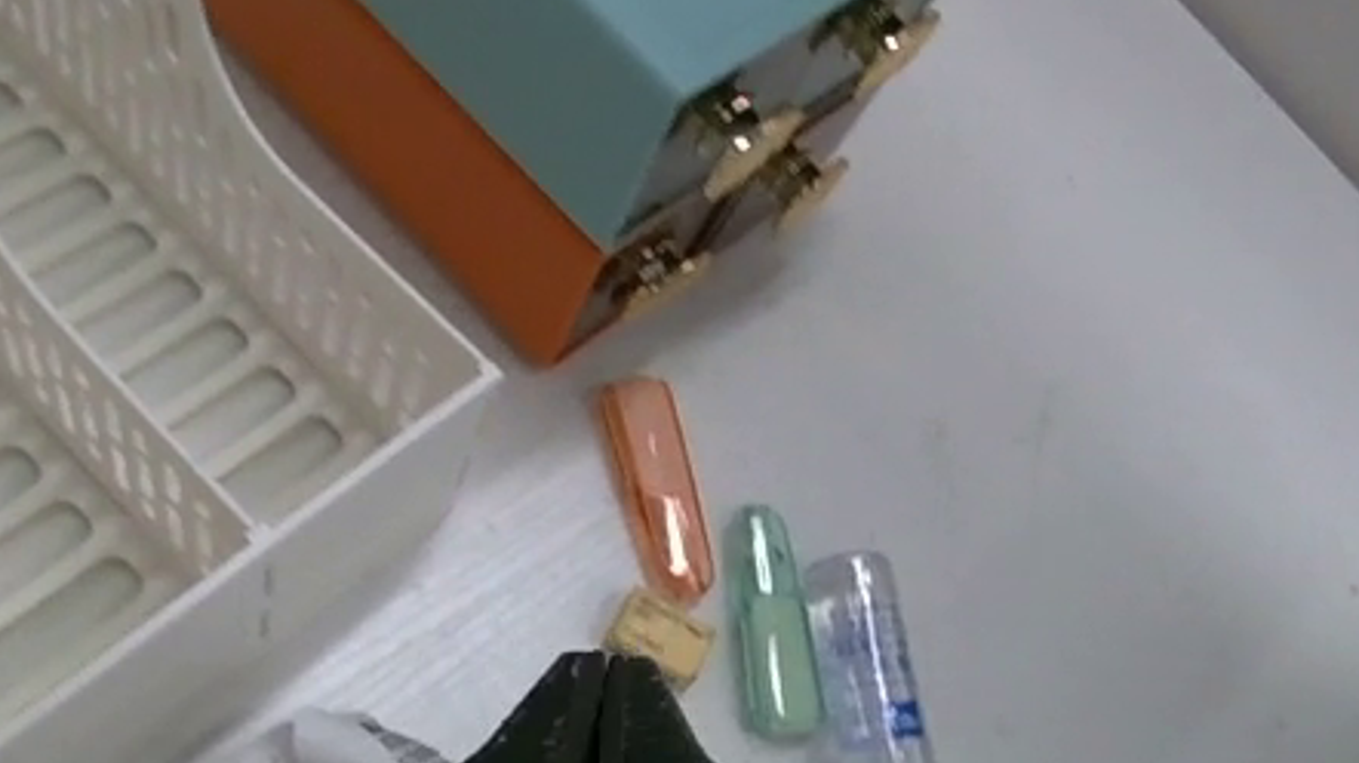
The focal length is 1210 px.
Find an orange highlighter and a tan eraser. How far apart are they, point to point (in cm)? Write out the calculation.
Orange highlighter: pixel (653, 484), depth ≈ 42.3 cm
Tan eraser: pixel (659, 632), depth ≈ 40.2 cm
Difference in the image plane ≈ 5.0 cm
Depth difference = 42.3 - 40.2 = 2.1 cm
Straight-line distance = sqrt(difference in the image plane^2 + depth difference^2) = sqrt(5.0^2 + 2.1^2) = 5.4 cm
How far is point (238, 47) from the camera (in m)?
0.443
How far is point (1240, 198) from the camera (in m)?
0.613
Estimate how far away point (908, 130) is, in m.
0.553
